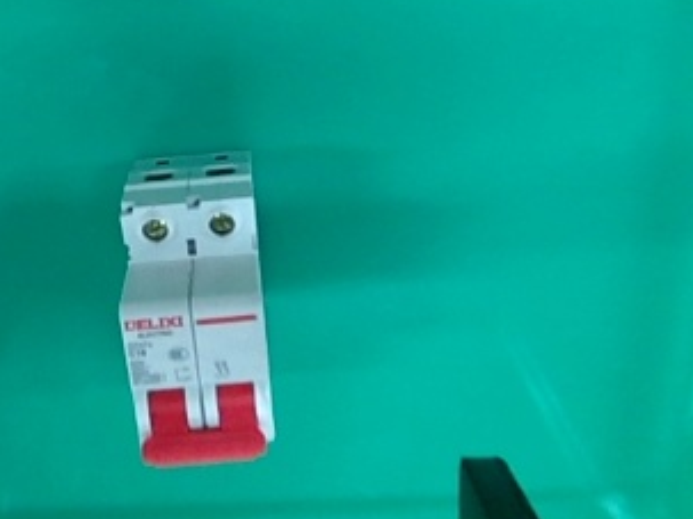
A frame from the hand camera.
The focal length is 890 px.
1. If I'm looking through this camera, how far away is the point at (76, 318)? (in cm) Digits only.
28.6
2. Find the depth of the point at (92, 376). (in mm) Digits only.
297
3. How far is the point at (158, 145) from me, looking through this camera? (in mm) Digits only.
262
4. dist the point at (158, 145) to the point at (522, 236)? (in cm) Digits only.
11.9
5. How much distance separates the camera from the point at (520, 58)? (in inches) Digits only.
10.3
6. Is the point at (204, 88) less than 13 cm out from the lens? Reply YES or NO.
NO
